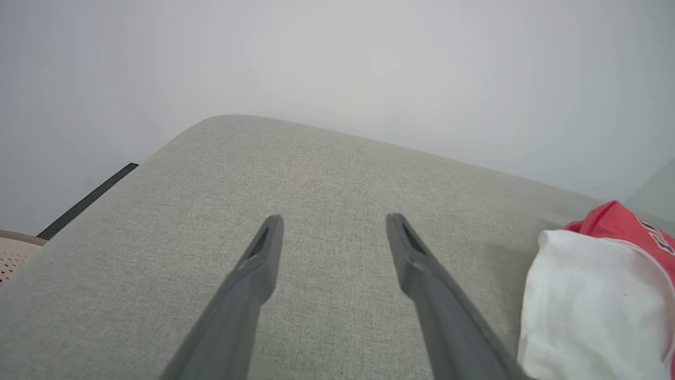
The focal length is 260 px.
Query: Give me the depth of the spot at pixel <333, 191>. Give it in centimetres. A rough figure will do.
Result: ~31 centimetres
Query: How much larger is the depth of the spot at pixel <619, 156> than that of the spot at pixel <85, 226>? Give it in centimetres. A rough figure will do.
Result: ~36 centimetres
Query: How far do you reckon the spot at pixel <616, 160> is from the spot at pixel <194, 179>? Give it in centimetres. A rough figure will do.
Result: ~92 centimetres
Query: What distance separates the spot at pixel <194, 179> from the camera? Give it in centimetres. A rough figure will do.
Result: ~31 centimetres
Query: Which is nearest the camera out of the spot at pixel <357, 337> and the spot at pixel <495, 188>?
Result: The spot at pixel <357, 337>
